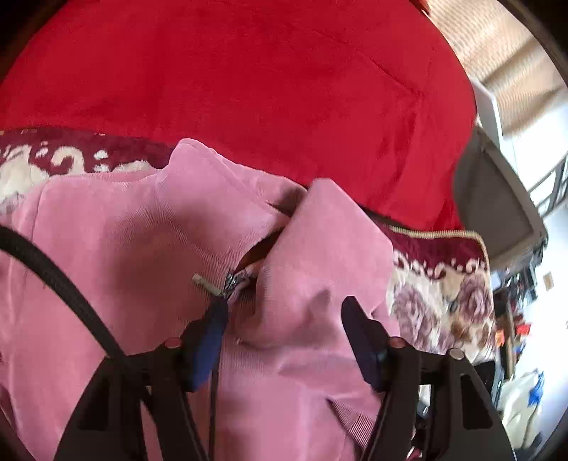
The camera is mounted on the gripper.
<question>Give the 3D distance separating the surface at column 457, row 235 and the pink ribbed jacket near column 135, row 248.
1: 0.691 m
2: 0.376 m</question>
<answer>1</answer>
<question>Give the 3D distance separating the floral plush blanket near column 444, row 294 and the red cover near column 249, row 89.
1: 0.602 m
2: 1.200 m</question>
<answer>1</answer>
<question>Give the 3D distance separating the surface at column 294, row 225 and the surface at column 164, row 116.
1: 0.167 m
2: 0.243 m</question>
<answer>2</answer>
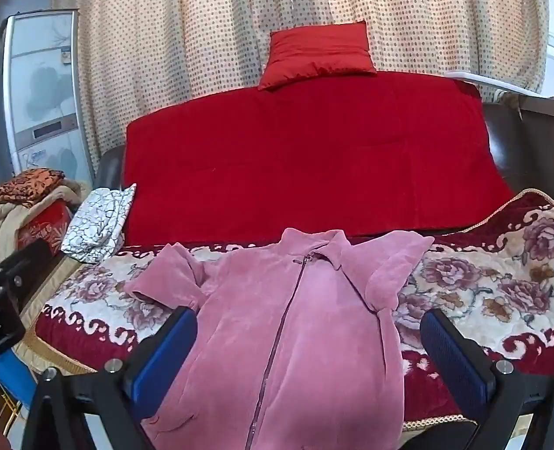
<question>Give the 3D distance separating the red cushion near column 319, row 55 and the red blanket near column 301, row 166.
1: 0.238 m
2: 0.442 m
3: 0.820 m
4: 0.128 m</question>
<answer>2</answer>
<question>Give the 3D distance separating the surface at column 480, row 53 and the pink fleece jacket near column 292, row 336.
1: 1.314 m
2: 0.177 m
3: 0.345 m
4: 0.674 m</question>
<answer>1</answer>
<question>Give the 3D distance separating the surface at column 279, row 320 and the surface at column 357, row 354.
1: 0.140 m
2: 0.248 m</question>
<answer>1</answer>
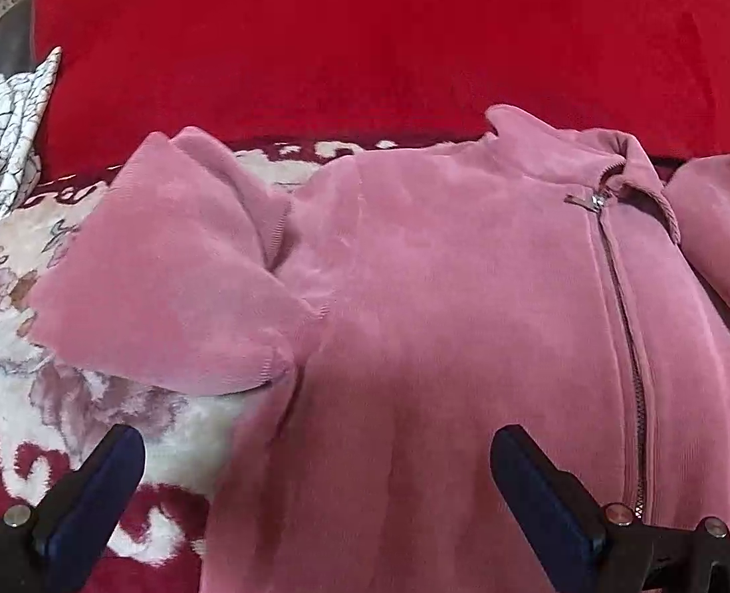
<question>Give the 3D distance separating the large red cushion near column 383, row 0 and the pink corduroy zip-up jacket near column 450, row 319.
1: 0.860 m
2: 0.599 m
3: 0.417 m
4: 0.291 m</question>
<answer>3</answer>
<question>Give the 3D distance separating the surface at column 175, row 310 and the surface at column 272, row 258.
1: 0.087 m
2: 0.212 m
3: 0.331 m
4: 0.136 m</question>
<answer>1</answer>
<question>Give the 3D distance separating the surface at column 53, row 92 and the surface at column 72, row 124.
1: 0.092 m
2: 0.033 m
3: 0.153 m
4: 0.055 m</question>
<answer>1</answer>
